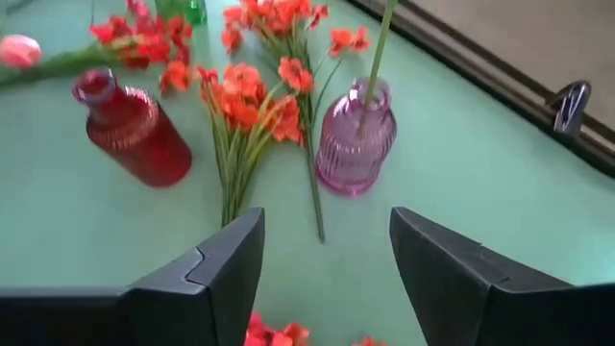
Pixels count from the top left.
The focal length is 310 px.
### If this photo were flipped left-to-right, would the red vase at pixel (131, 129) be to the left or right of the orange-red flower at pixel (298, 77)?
right

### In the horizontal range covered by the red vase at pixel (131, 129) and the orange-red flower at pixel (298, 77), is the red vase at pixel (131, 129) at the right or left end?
left

